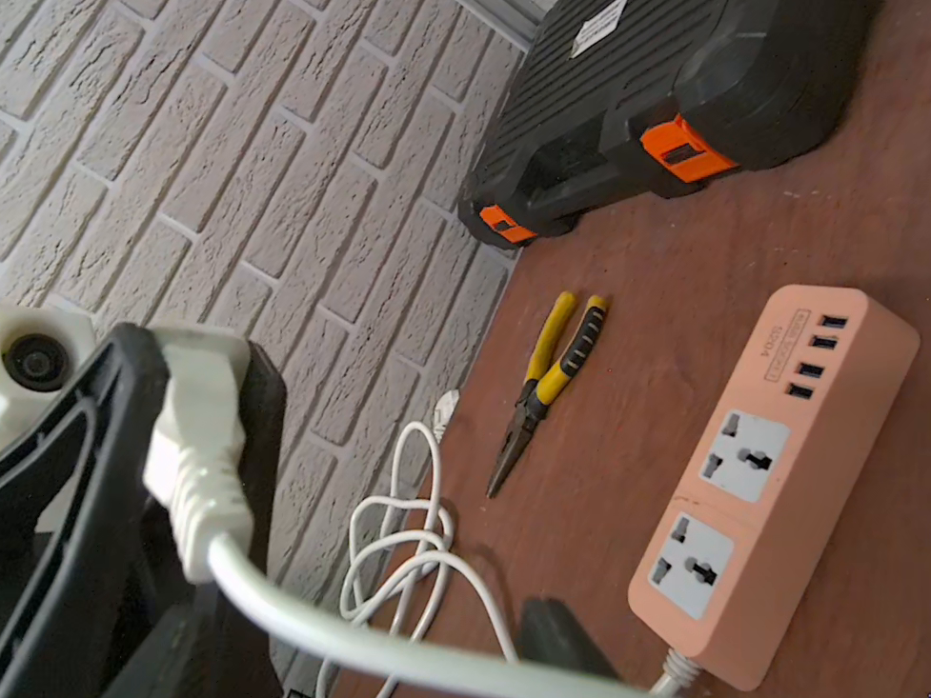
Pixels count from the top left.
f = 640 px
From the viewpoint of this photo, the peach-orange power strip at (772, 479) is 26.1 cm away.
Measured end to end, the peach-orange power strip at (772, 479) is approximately 16.0 cm.
